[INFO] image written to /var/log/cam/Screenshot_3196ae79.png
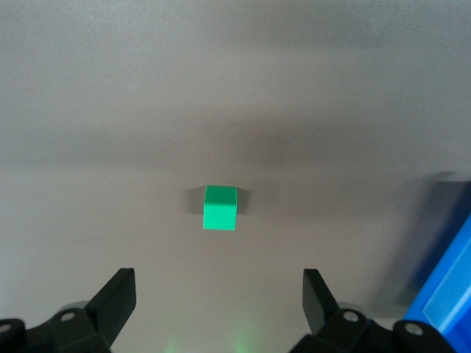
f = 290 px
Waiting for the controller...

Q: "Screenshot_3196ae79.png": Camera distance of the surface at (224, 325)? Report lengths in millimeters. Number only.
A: 455
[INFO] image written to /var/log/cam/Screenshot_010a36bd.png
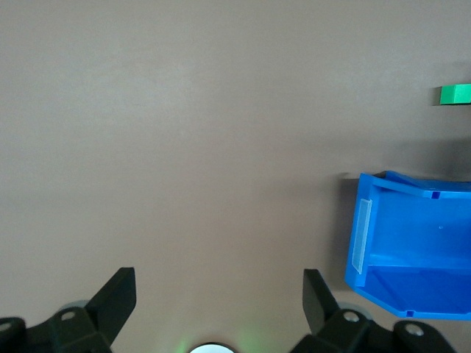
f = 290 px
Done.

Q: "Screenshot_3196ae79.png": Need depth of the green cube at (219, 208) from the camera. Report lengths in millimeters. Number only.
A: 285
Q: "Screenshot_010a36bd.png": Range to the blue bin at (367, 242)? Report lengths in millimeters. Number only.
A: 550
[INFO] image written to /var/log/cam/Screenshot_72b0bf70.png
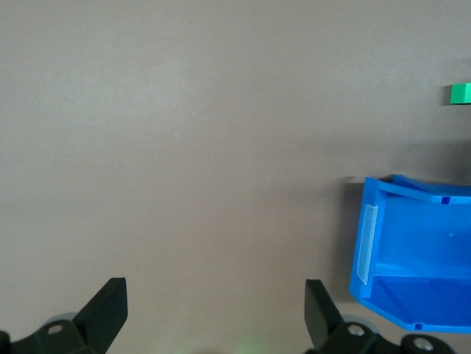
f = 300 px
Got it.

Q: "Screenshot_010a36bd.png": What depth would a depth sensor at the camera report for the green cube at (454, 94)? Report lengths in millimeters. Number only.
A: 521
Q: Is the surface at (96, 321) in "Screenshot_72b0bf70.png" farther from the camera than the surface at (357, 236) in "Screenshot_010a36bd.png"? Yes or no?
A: no
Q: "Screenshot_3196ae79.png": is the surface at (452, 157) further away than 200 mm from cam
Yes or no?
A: yes
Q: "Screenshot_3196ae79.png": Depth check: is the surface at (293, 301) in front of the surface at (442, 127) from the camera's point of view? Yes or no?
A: no
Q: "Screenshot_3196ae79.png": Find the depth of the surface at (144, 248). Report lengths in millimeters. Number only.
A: 362
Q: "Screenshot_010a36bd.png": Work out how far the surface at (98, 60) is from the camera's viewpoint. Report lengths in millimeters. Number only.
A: 557
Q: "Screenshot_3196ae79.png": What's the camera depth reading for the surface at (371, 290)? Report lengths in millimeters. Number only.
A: 409
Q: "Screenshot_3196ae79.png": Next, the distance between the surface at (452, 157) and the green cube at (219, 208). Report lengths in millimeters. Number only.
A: 247
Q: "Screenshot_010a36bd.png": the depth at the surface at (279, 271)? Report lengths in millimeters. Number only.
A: 647
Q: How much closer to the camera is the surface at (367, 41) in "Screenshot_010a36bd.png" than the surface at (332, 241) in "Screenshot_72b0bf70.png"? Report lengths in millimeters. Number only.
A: 85
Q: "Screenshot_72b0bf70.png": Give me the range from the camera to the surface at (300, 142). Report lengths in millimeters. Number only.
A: 583
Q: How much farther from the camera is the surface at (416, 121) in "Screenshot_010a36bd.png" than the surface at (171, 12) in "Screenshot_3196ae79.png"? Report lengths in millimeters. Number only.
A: 343
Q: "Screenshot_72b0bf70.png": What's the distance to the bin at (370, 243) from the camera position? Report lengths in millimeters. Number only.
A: 548
